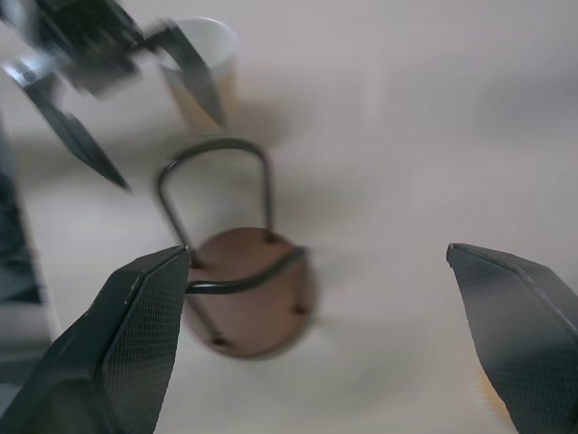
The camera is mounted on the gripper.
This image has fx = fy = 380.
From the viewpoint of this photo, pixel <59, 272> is 306 mm away.
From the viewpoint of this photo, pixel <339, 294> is 294 mm away.
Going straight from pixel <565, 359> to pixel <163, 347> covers 74 mm.
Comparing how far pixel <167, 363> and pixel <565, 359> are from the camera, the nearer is pixel <565, 359>.
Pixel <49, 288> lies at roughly 300 mm from the camera.
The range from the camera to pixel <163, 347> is 79 mm.
